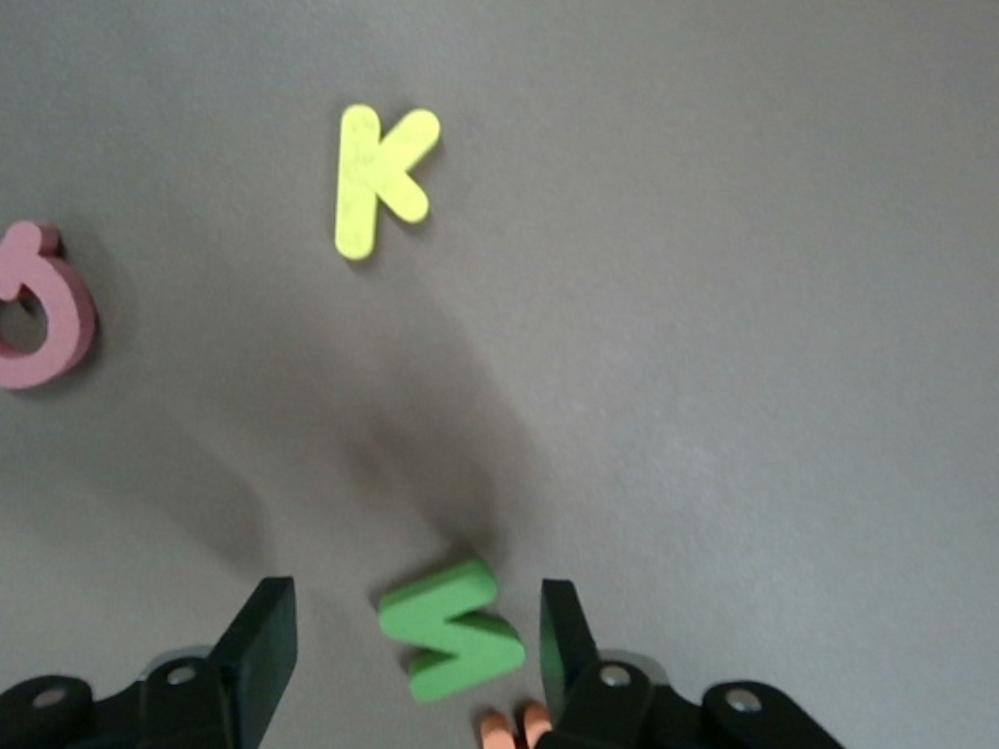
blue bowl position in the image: no blue bowl in view
